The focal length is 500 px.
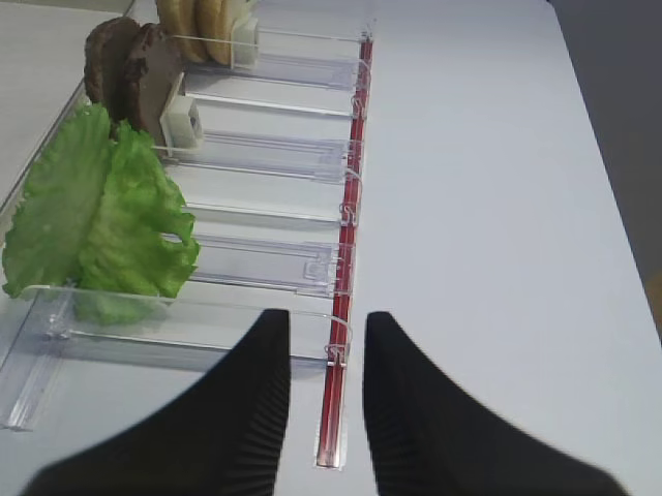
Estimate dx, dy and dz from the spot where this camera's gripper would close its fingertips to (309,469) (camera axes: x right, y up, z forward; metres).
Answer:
(-0.012, -0.098, 0.141)

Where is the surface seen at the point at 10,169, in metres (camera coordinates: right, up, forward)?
(-0.235, 0.046, 0.371)

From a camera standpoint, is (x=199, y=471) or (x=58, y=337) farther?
(x=58, y=337)

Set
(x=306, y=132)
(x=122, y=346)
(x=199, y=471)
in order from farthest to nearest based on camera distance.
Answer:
(x=306, y=132) > (x=122, y=346) > (x=199, y=471)

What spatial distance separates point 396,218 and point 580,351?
145 mm

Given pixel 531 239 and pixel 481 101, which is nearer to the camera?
pixel 531 239

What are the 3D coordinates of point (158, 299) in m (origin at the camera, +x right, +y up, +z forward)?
(-0.099, -0.038, 0.287)

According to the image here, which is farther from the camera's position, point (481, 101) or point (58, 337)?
point (481, 101)

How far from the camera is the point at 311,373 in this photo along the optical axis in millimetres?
294

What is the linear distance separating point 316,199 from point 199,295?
110mm

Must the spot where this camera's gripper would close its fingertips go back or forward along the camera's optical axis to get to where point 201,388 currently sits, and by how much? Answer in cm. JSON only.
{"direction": "back", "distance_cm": 4.1}

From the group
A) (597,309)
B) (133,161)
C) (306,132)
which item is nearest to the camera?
(133,161)

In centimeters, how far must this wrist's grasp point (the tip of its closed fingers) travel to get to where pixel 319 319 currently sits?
19.5

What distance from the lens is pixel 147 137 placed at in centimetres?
26.5

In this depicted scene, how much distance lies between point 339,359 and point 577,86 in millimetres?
354

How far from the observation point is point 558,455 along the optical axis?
6.3 centimetres

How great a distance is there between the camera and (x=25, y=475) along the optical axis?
0.255 m

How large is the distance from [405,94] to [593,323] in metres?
0.245

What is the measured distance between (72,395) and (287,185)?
0.194 metres

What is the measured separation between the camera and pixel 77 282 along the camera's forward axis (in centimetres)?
30.1

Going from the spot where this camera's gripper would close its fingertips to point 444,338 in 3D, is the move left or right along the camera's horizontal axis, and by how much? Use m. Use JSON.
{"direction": "right", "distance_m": 0.069}

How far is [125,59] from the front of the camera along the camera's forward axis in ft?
1.084

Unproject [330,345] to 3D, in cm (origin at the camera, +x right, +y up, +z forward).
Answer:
(-0.2, -6.8, 30.5)

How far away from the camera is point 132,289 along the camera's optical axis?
0.288m

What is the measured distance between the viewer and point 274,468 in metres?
0.104

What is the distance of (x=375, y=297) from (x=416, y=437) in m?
0.262

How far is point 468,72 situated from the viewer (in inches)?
18.82
